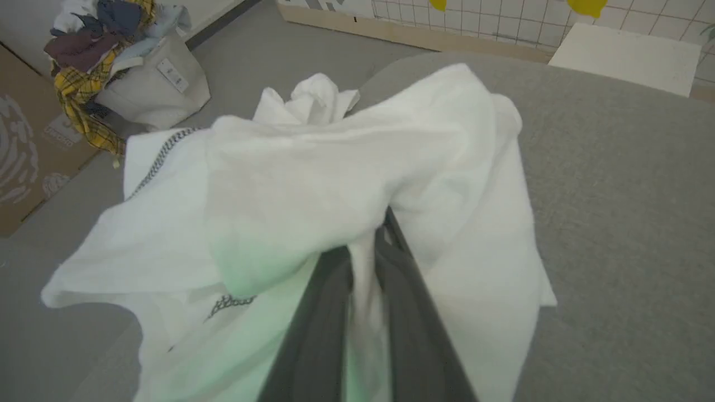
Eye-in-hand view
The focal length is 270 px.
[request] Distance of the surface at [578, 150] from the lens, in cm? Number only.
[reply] 17.1
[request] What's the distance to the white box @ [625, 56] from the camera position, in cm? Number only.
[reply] 48.4
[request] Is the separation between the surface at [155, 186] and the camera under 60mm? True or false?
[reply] false
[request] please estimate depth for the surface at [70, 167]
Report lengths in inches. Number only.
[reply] 41.0
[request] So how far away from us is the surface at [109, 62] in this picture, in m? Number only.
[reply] 0.785
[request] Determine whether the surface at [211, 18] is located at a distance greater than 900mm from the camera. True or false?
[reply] true
